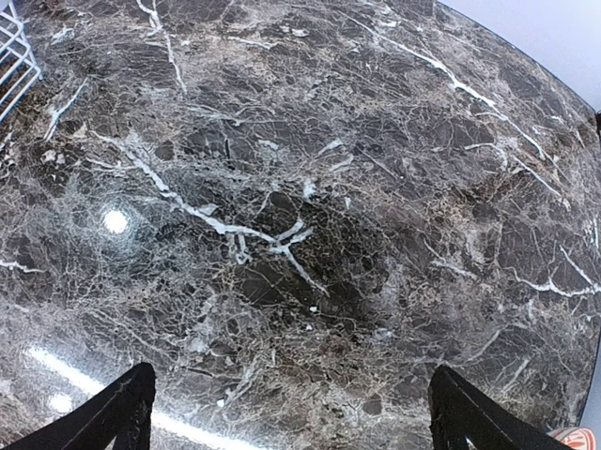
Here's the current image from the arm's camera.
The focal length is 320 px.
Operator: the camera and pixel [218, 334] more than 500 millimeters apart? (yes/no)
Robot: no
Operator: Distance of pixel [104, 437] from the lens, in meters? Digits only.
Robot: 0.060
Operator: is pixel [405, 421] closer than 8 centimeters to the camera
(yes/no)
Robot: no
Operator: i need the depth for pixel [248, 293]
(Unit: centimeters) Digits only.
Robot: 21.5
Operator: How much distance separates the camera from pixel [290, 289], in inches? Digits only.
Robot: 8.7
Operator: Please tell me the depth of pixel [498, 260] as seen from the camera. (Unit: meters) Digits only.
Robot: 0.246
